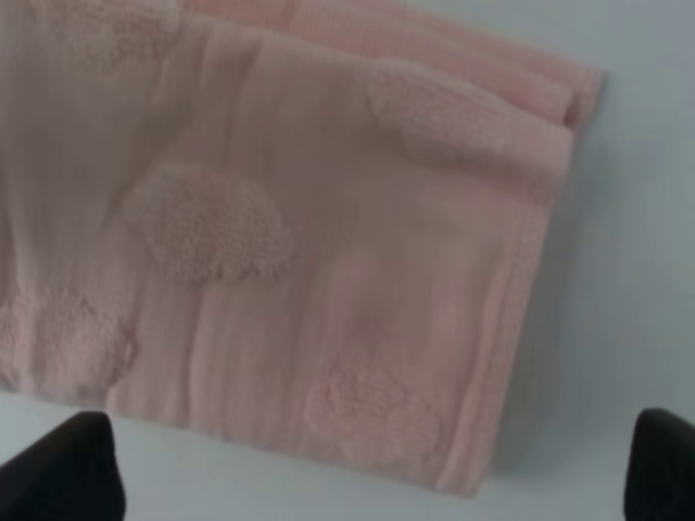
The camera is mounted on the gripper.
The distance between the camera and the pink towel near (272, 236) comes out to 187 mm.
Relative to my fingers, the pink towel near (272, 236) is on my left.
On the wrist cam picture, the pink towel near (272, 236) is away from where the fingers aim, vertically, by 9 mm up.
